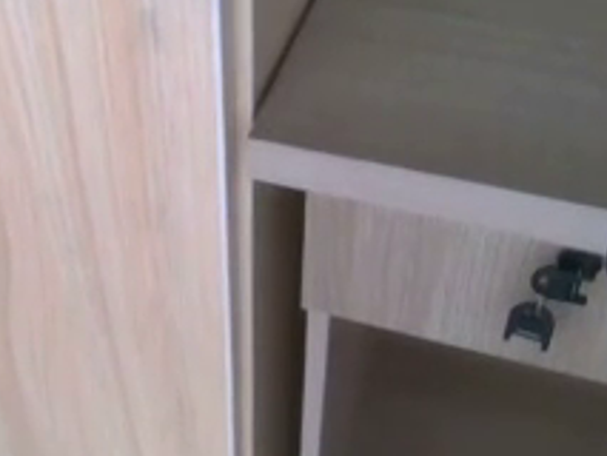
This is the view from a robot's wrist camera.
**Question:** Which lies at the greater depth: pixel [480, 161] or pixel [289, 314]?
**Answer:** Pixel [289, 314]

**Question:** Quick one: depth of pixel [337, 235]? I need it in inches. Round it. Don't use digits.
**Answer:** Twenty inches

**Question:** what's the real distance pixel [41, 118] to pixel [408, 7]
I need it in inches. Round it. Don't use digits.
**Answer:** Eight inches

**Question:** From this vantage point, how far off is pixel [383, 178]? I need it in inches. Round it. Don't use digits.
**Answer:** Eighteen inches

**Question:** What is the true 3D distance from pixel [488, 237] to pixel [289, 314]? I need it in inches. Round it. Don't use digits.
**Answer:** Eight inches

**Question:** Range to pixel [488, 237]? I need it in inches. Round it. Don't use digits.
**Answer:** Nineteen inches

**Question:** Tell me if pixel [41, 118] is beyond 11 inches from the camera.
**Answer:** Yes

